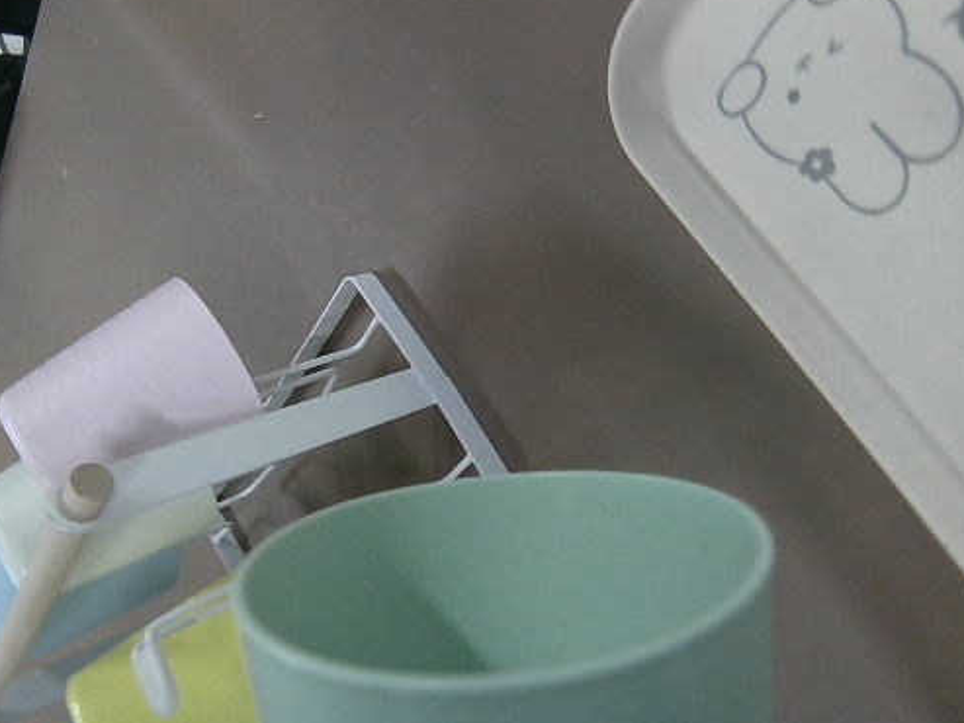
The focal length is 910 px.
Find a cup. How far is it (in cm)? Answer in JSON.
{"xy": [532, 649], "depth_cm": 18.3}
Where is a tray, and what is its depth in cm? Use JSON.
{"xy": [845, 86], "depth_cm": 27.0}
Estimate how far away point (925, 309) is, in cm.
26.8
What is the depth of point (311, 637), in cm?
16.5
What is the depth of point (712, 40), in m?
0.293
